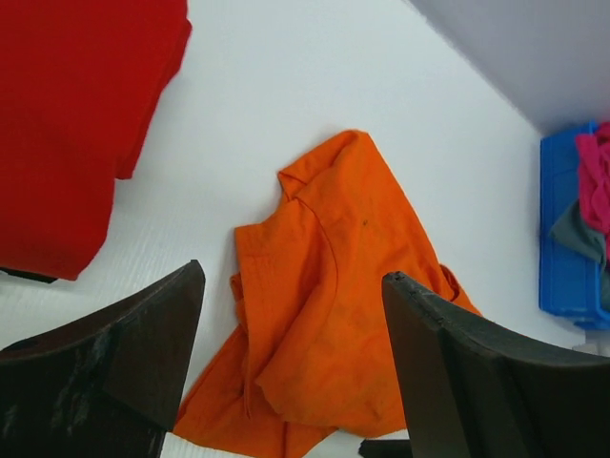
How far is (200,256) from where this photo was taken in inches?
11.94

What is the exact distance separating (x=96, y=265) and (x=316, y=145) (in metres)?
0.235

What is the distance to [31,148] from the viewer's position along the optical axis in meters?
0.180

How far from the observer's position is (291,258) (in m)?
0.316

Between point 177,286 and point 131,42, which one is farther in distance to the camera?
point 131,42

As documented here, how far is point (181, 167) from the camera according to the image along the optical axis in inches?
12.00

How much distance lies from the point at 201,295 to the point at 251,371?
14.2cm

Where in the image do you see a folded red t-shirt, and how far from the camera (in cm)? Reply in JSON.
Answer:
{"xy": [67, 124], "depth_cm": 19.0}

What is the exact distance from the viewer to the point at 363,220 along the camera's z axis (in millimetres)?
376

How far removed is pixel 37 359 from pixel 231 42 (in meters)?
0.349

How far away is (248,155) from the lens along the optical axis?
13.46 inches

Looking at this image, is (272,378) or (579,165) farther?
(579,165)

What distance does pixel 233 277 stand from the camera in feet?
1.029

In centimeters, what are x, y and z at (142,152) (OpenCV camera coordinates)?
(-12.8, -6.3, 28.8)

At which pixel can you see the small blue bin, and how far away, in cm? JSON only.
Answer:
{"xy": [563, 258], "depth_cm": 61.1}

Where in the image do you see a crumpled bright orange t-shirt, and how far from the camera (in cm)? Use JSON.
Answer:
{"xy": [334, 287], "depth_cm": 30.7}

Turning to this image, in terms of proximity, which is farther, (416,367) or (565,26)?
(565,26)

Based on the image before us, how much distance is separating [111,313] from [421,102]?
1.650 feet

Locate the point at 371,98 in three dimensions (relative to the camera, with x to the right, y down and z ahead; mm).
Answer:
(77, -163, 450)

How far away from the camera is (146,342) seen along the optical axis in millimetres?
100
